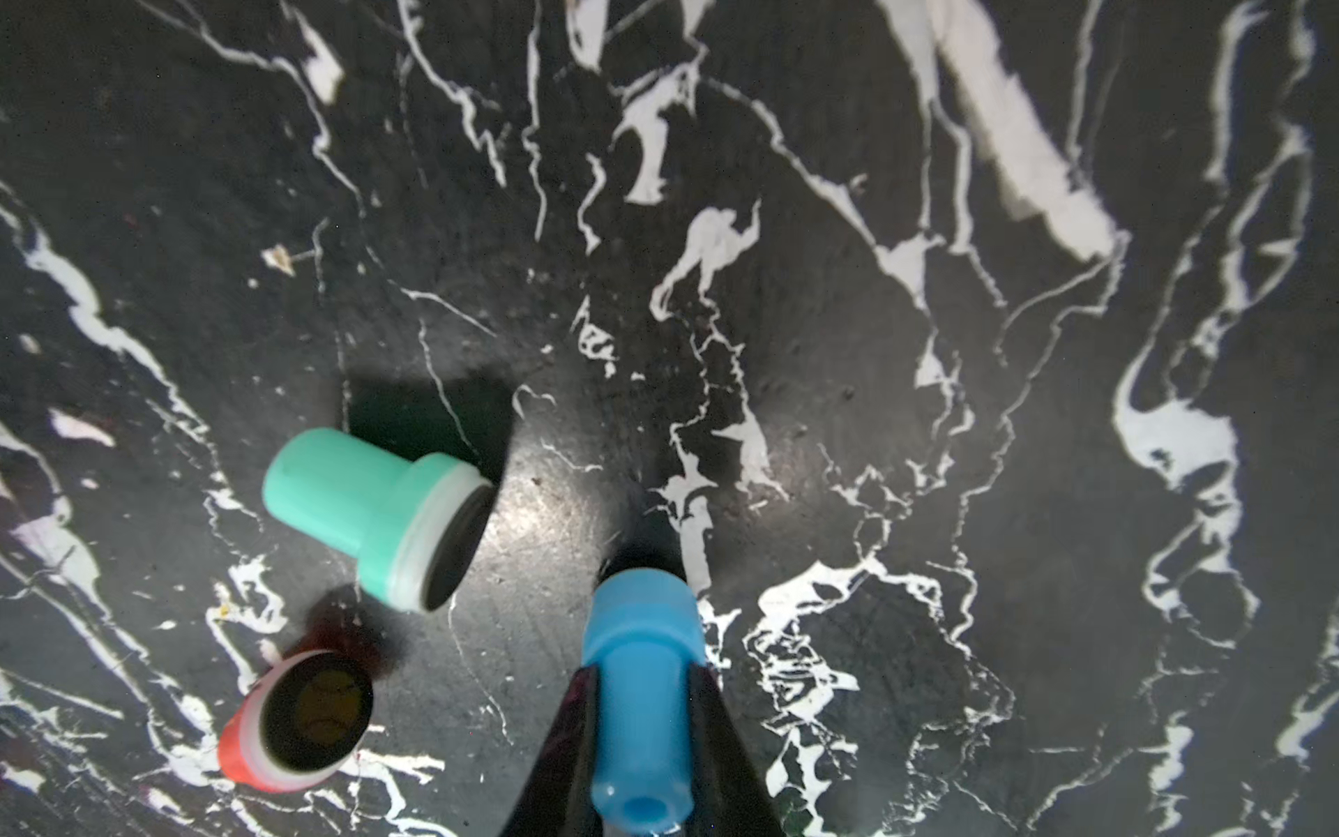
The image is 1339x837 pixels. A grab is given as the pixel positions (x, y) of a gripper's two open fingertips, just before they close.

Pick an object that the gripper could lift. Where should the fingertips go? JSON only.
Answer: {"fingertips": [[221, 393], [560, 543]]}

